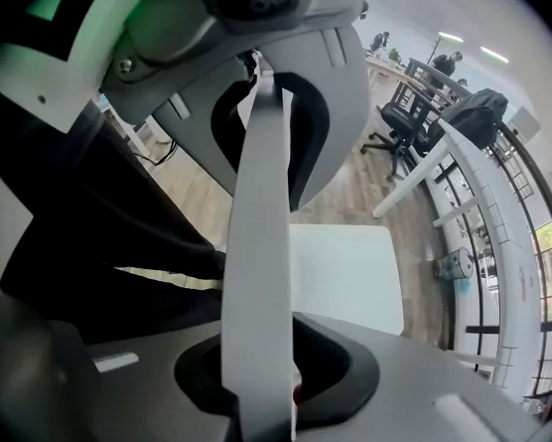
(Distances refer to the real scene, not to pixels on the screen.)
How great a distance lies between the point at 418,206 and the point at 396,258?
2.002 feet

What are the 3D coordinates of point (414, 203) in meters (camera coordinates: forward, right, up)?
(1.032, 1.207, 0.183)

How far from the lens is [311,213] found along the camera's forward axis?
0.972 metres

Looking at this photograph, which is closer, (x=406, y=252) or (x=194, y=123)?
(x=194, y=123)

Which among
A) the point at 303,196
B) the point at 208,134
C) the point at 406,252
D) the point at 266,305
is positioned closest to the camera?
the point at 266,305

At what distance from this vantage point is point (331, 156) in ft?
0.247

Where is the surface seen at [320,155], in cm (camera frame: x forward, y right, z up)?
(7.5, 2.3, 3.5)

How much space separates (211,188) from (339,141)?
1.114 m

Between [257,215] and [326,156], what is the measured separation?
0.167ft

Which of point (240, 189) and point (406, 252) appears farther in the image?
point (406, 252)

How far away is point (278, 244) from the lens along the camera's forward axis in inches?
1.96

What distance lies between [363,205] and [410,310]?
810 millimetres

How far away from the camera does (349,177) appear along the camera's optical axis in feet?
3.644

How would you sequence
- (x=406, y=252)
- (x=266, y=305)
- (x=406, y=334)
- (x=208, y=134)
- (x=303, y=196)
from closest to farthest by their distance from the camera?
(x=266, y=305)
(x=208, y=134)
(x=303, y=196)
(x=406, y=334)
(x=406, y=252)

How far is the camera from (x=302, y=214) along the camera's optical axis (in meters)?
0.972

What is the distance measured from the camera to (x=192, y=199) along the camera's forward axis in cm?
100.7

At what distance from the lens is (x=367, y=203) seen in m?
1.011

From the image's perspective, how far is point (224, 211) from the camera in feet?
3.180

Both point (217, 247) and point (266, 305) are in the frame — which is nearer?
point (266, 305)

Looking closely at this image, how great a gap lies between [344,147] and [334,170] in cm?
1.5

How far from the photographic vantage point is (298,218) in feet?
3.147

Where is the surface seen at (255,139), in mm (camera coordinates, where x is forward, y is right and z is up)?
(72, -10, 41)

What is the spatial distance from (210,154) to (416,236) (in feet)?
4.607
